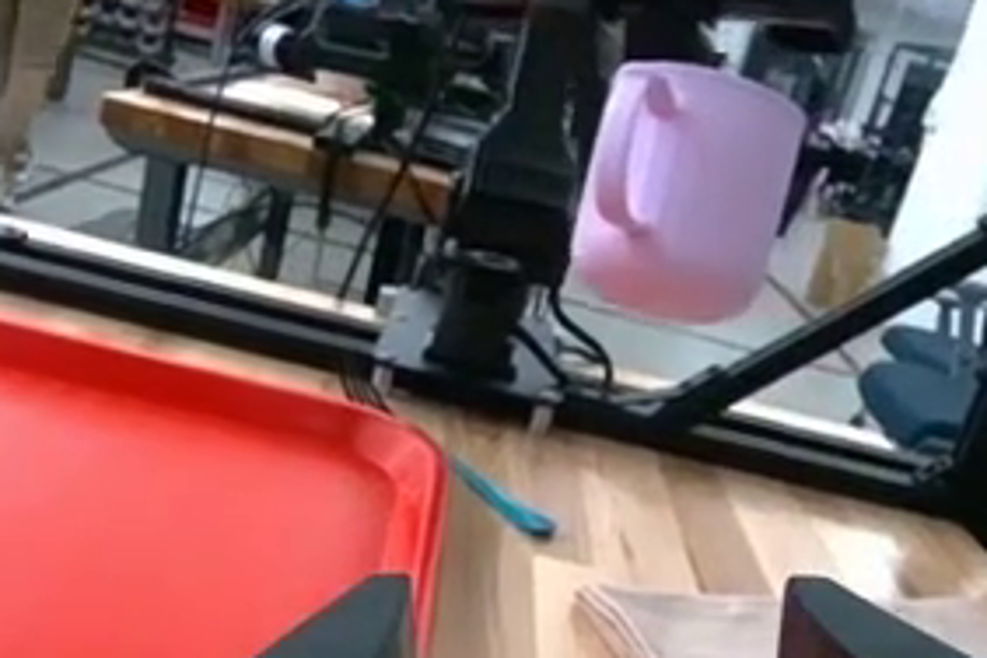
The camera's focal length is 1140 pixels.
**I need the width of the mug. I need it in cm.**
That'd be about 7.9 centimeters.

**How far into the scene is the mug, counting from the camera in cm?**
It's 44.2 centimeters away.

